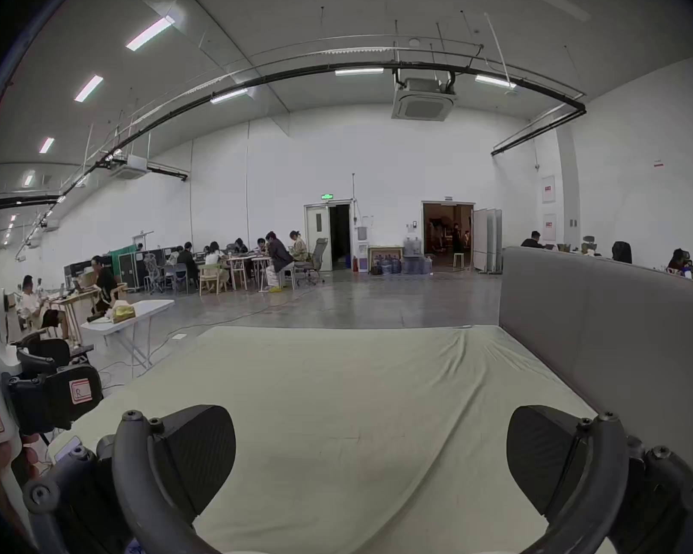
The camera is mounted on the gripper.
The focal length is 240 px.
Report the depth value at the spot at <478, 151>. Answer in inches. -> 250.0in
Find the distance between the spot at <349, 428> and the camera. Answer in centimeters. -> 66.3cm
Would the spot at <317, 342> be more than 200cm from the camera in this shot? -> no
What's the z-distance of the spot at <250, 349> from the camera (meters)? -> 1.277m
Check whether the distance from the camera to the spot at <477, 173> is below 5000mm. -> no
